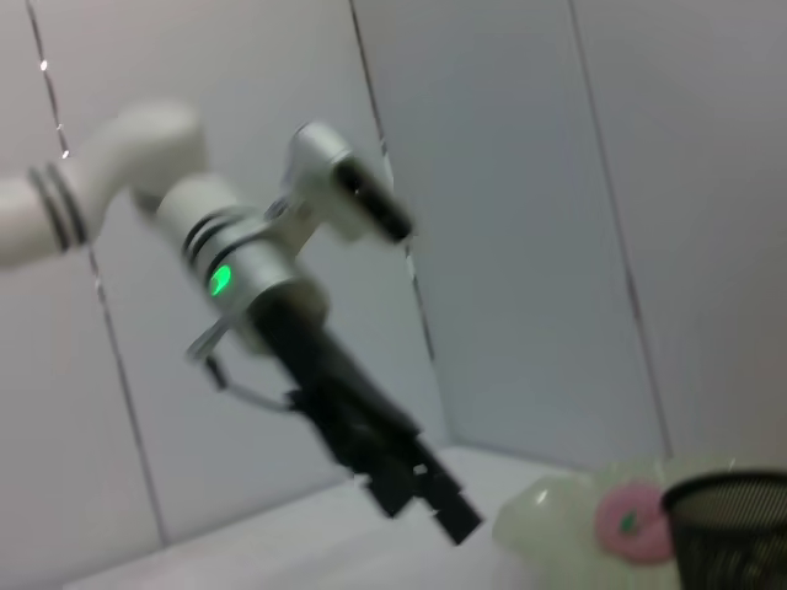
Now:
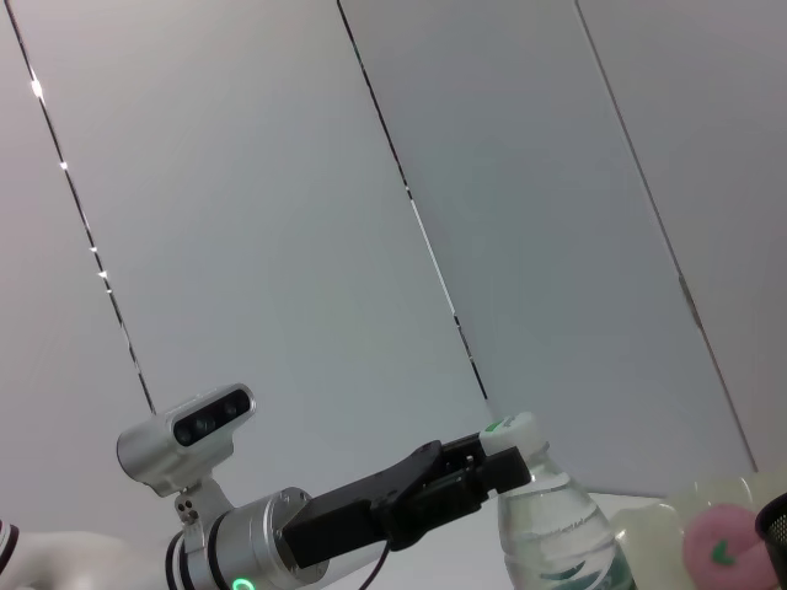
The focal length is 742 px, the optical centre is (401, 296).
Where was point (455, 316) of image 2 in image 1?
[414, 278]
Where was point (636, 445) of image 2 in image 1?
[566, 419]
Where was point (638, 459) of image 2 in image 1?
[566, 431]
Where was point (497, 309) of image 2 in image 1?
[455, 276]
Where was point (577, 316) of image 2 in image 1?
[529, 293]
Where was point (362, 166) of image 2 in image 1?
[342, 118]
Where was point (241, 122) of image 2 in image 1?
[228, 57]
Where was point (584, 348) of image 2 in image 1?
[532, 324]
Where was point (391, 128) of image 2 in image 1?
[376, 84]
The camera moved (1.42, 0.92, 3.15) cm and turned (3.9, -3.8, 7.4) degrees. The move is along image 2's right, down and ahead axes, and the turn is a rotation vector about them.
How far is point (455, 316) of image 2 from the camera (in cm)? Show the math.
Same point in image 1: (414, 278)
Lens distortion: small
Without the rotation = (414, 278) rotated by (-3.9, 3.8, -7.4) degrees = (464, 324)
Shift in x = 464 - 455 = 9 px, too small to triangulate
Depth by eye ≈ 99.7 cm
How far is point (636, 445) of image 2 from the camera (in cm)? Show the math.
Same point in image 1: (566, 419)
Lens distortion: small
Without the rotation = (566, 419) rotated by (-3.9, 3.8, -7.4) degrees = (639, 448)
Shift in x = 639 - 636 = 3 px, too small to triangulate
Depth by eye ≈ 75.9 cm
